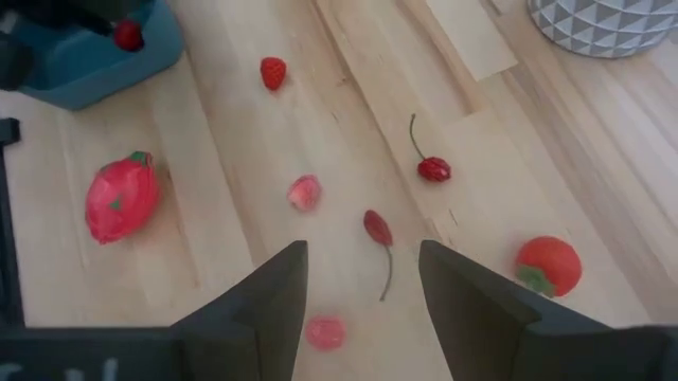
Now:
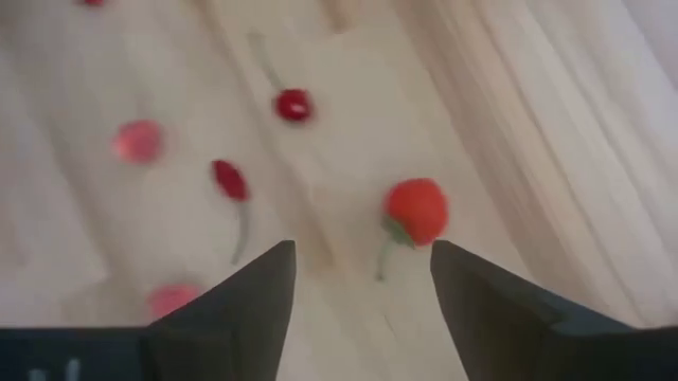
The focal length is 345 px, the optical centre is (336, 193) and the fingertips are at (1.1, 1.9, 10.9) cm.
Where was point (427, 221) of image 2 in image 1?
[567, 273]
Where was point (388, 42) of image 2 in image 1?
[511, 123]
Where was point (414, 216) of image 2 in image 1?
[555, 267]
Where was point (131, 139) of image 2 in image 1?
[304, 190]
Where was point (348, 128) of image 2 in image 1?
[479, 191]
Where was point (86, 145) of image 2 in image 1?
[261, 193]
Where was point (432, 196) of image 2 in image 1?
[569, 251]
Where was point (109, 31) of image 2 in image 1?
[286, 109]
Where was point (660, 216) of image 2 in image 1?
out of view
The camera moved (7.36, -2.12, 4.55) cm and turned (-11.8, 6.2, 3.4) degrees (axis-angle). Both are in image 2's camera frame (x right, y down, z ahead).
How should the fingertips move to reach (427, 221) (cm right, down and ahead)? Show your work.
In image 1: (567, 273)
Lens distortion: small
Without the rotation = (567, 273) rotated by (11.8, -6.2, -3.4) degrees = (514, 186)
Disparity in x = 514 - 427 = 87 px
Pixels from centre = 514 - 336 = 178 px
Depth = (focal length * move right - pixels from centre * move ahead) / disparity = (345 * 7.36 - 178 * 4.55) / 87 = (2539.2 - 809.9) / 87 = 1729.3 / 87 = 19.9 cm
Right of the camera = (x - centre x) * depth / focal length = (427 - 336) * 19.9 / 345 = 5.2 cm
Down from the camera = (y - centre y) * depth / focal length = (221 - 193) * 19.9 / 345 = 1.6 cm
Offset = (right, down, depth) - fingertips = (5.2, 1.6, 19.9) - (1.1, 1.9, 10.9) = (4.1, -0.3, 9.0) cm
Is that point where the fingertips would close? no
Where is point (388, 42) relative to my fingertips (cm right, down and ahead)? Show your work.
In image 1: (511, 123)
Lens distortion: small
Without the rotation = (511, 123) rotated by (11.8, -6.2, -3.4) degrees = (470, 40)
Disparity in x = 470 - 388 = 82 px
Pixels from centre = 470 - 336 = 134 px
Depth = (focal length * move right - pixels from centre * move ahead) / disparity = (345 * 7.36 - 134 * 4.55) / 82 = (2539.2 - 609.7) / 82 = 1929.5 / 82 = 23.5 cm
Right of the camera = (x - centre x) * depth / focal length = (388 - 336) * 23.5 / 345 = 3.5 cm
Down from the camera = (y - centre y) * depth / focal length = (42 - 193) * 23.5 / 345 = -10.3 cm
Offset = (right, down, depth) - fingertips = (3.5, -10.3, 23.5) - (1.1, 1.9, 10.9) = (2.4, -12.2, 12.6) cm
Is that point where the fingertips would close? no
